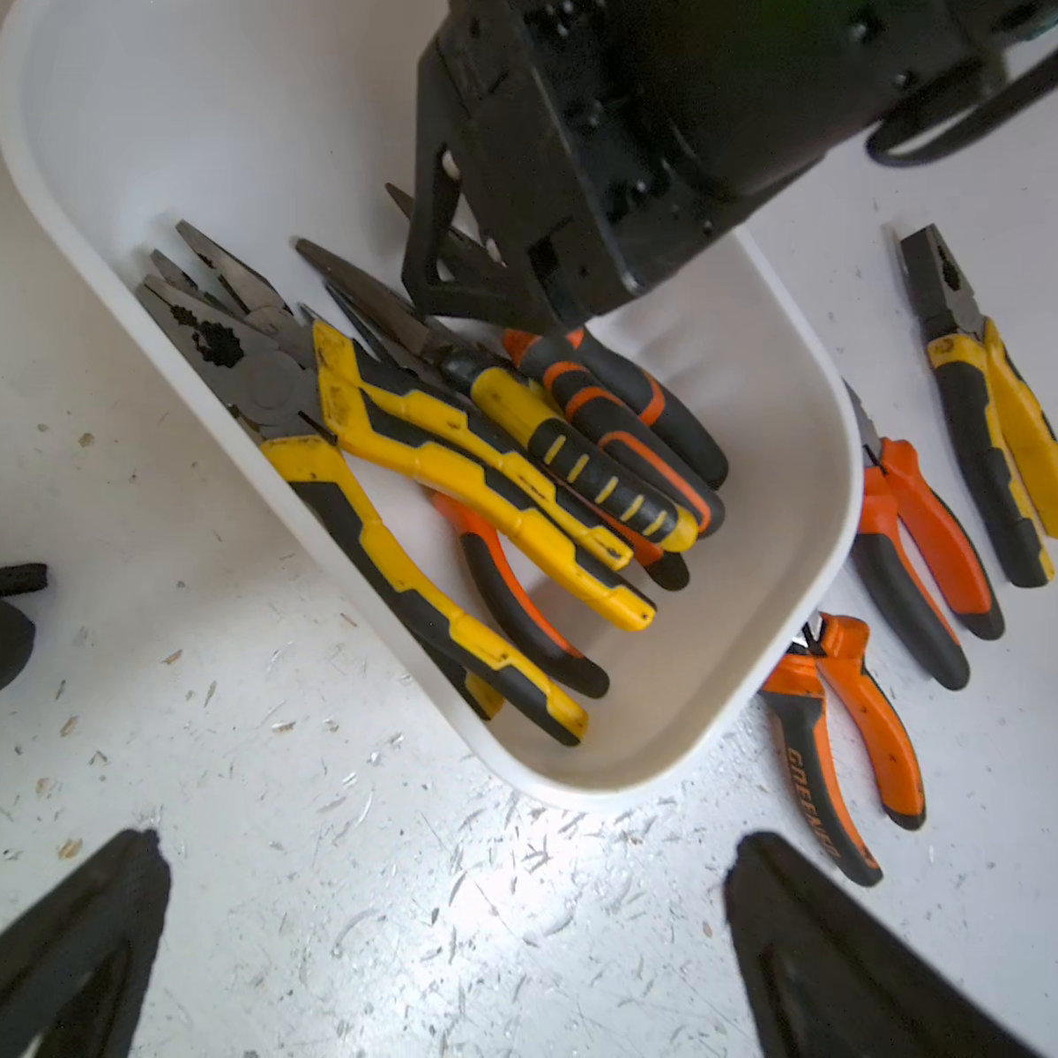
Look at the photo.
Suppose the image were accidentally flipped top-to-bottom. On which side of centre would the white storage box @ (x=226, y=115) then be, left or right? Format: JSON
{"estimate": "left"}

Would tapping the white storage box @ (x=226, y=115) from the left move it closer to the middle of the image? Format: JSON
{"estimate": "yes"}

